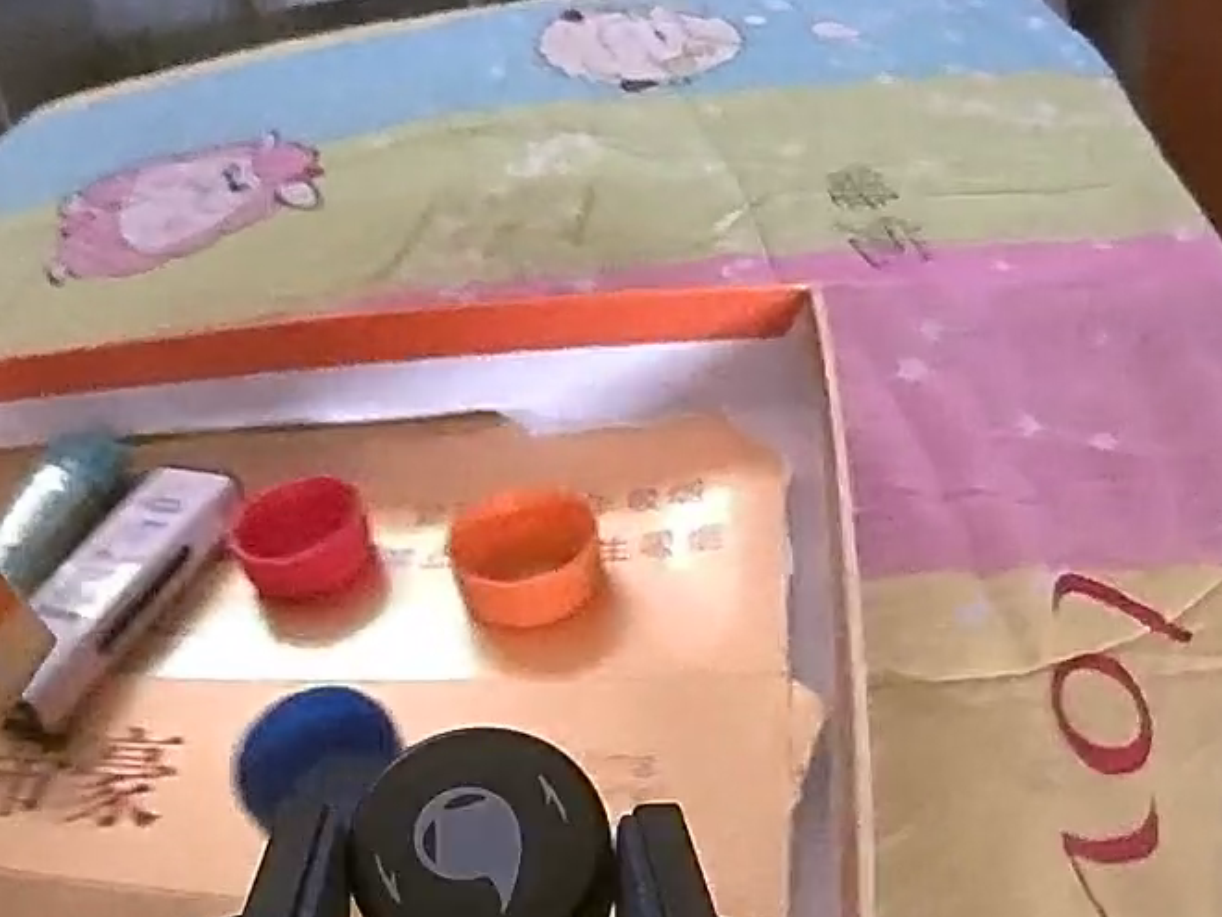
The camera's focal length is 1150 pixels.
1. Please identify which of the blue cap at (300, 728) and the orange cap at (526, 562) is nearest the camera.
blue cap
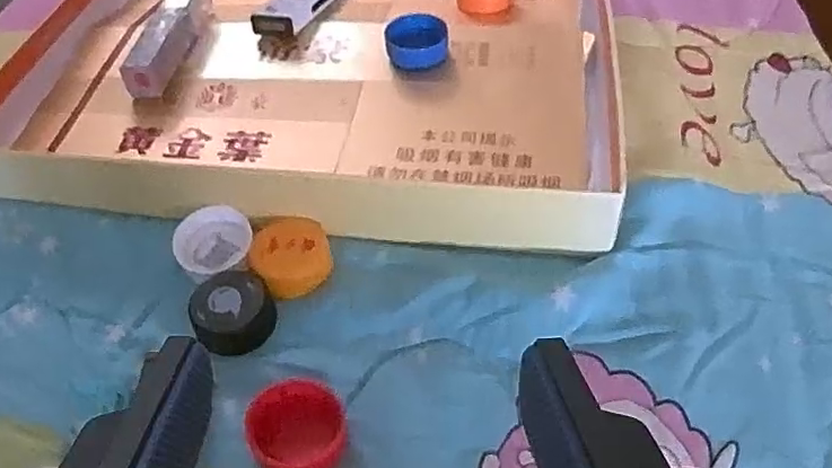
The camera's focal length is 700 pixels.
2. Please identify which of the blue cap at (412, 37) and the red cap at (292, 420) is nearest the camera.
red cap
